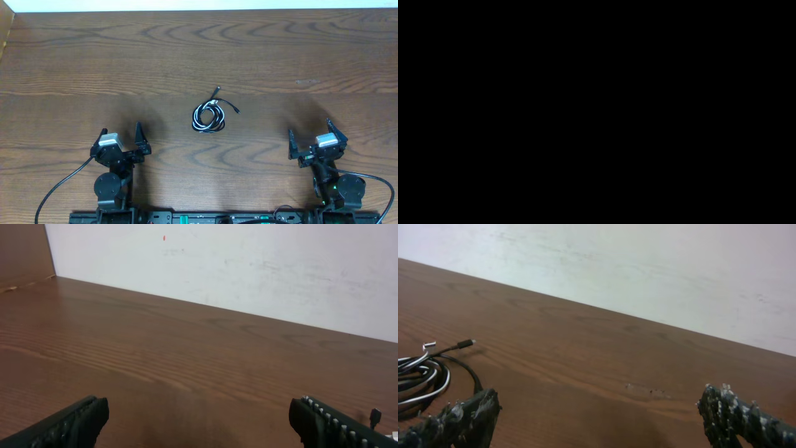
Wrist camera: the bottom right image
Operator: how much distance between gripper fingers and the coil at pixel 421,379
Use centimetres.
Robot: 29.3
